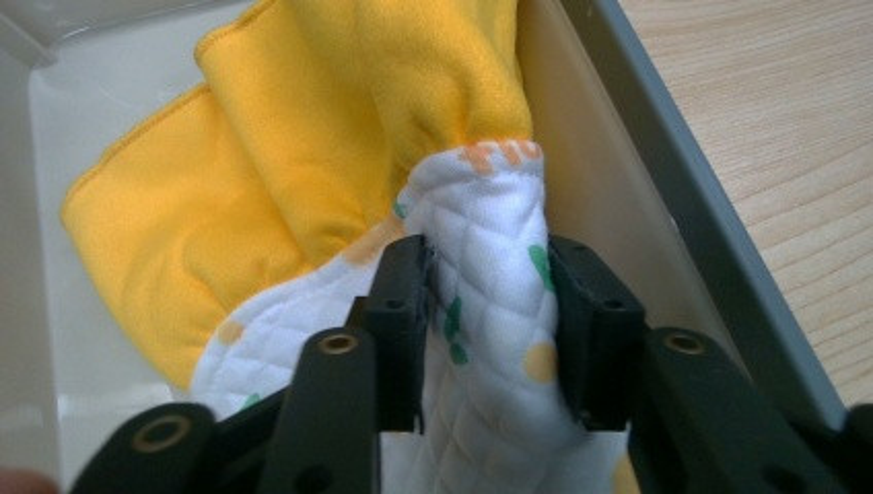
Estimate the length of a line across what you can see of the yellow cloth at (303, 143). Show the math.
Actual span ≈ 7.3 cm
Opposite edges: (220, 28), (366, 230)
Span in pixels = sqrt((366 - 220)^2 + (230 - 28)^2) = 249 px
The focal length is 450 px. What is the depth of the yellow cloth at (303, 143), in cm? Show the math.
Distance = focal length * actual span / span in pixels = 450 * 7.3 / 249 = 13.2 cm
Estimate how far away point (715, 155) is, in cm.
18.7
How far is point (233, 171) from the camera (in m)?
0.139
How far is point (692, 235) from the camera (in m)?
0.088
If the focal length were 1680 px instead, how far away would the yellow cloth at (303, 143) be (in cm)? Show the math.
Distance = focal length * actual span / span in pixels = 1680 * 7.3 / 249 = 49.3 cm
